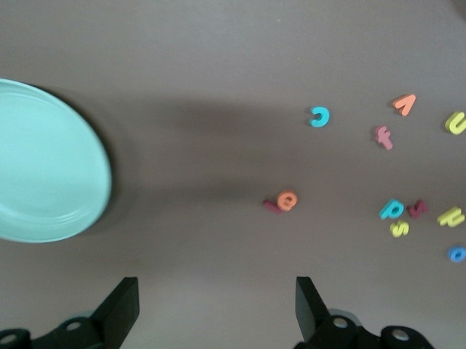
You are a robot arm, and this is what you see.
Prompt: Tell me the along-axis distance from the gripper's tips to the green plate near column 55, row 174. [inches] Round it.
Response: I'd say 7 in.

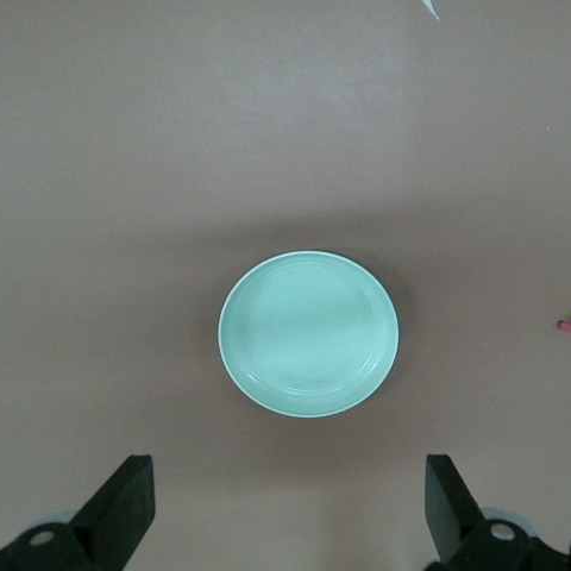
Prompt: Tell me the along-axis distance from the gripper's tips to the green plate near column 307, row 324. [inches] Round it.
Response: I'd say 14 in.

